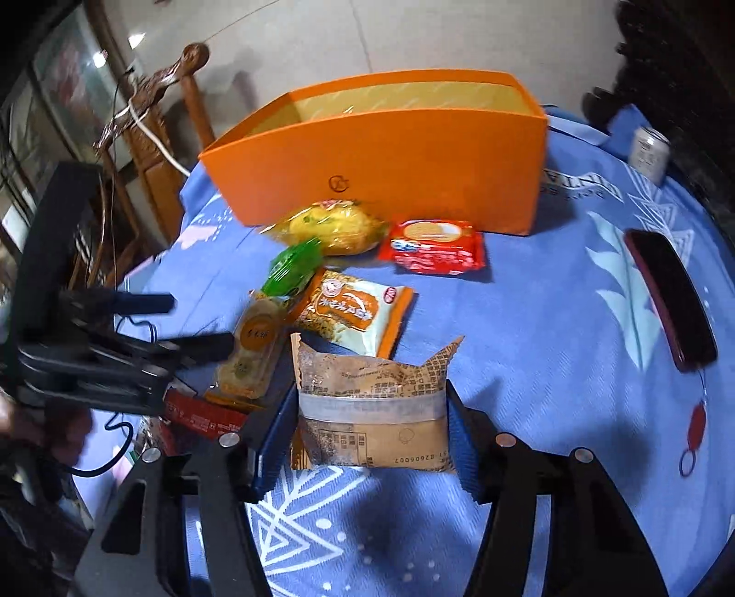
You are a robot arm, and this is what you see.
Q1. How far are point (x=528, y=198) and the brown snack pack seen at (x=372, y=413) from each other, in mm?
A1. about 199 mm

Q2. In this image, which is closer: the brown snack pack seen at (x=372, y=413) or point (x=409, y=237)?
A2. the brown snack pack seen at (x=372, y=413)

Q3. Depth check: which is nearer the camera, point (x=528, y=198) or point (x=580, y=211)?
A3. point (x=528, y=198)

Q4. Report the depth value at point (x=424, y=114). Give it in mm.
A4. about 157 mm

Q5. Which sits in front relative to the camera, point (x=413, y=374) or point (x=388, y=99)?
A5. point (x=413, y=374)

